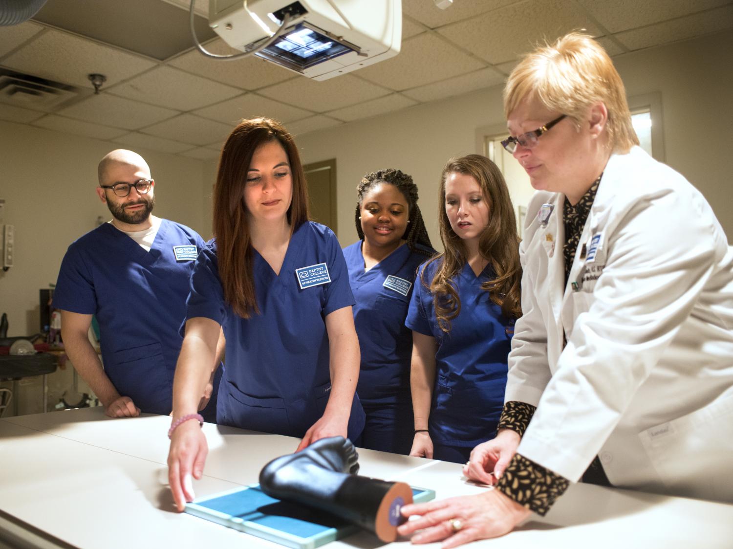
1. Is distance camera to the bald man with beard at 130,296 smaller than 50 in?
Nope
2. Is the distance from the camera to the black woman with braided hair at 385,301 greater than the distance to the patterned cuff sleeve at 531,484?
Yep
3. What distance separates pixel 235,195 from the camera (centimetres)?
184.1 cm
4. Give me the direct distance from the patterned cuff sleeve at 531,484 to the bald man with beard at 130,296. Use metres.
1.396 m
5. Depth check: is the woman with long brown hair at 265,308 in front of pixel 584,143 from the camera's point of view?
Nope
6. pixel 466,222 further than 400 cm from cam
Nope
